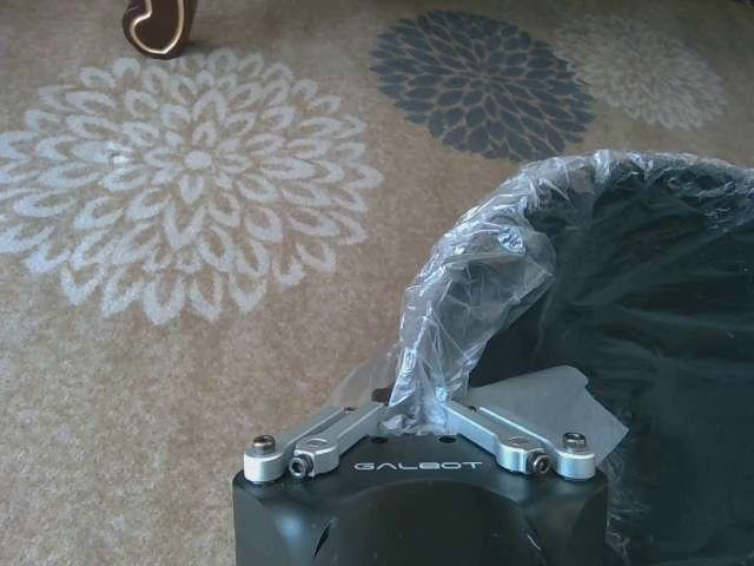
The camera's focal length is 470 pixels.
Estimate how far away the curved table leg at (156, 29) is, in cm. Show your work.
Real size ≈ 8.7 cm
Opposite edges: (124, 29), (190, 29)
Size in the image = 190 - 124 = 66 px
Distance from the camera = focal length × real size / size in the image = 470 × 8.7 / 66 = 62.0 cm
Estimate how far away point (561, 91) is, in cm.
77.8
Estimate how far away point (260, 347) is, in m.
0.467
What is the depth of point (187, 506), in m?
0.387
